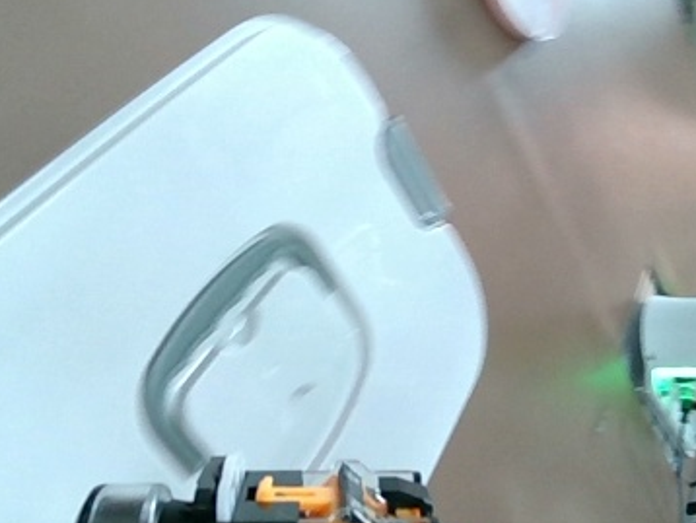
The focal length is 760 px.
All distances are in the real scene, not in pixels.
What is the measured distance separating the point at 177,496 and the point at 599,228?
0.839m

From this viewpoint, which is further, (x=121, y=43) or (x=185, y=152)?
(x=121, y=43)

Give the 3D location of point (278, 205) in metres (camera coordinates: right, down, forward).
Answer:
(-0.034, -0.027, 0.366)

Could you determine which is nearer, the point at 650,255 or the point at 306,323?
the point at 306,323

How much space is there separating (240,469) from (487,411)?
0.614m

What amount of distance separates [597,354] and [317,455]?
672 millimetres

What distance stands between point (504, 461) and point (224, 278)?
0.499 metres

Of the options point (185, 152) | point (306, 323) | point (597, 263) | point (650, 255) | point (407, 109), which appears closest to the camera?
point (185, 152)

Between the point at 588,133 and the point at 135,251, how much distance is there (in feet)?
2.847

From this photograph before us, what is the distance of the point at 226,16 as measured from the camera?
564 millimetres

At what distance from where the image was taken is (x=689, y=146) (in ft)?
4.547

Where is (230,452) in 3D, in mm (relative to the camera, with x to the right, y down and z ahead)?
(-50, 81, 316)

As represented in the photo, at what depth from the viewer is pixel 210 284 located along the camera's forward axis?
325 millimetres

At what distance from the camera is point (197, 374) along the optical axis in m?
0.311

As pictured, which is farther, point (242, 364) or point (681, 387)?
point (681, 387)

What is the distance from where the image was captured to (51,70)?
1.461 ft

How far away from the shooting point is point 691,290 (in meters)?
1.248

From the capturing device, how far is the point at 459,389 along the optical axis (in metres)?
0.444

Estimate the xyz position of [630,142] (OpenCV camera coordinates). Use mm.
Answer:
(425, -178, 1160)

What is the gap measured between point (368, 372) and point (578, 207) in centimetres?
66.4

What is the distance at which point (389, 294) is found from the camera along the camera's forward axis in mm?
415

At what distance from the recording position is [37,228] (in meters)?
0.265

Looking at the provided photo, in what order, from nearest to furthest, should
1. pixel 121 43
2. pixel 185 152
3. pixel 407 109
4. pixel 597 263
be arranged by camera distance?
1. pixel 185 152
2. pixel 121 43
3. pixel 407 109
4. pixel 597 263
